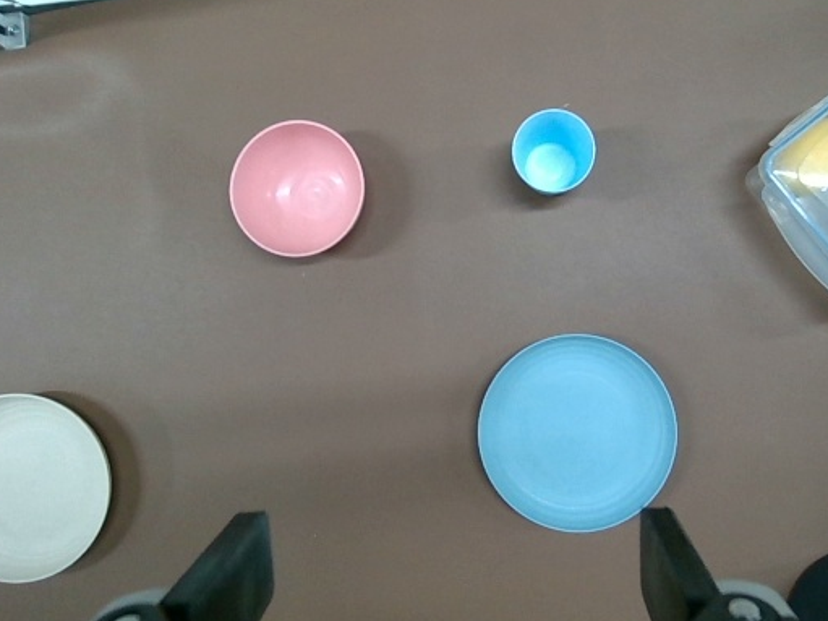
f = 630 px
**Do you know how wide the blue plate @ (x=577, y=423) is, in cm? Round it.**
20

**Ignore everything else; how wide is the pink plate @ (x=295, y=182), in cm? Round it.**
13

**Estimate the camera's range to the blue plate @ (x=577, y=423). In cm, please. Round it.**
65

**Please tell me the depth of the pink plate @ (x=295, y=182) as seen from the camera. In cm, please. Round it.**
65

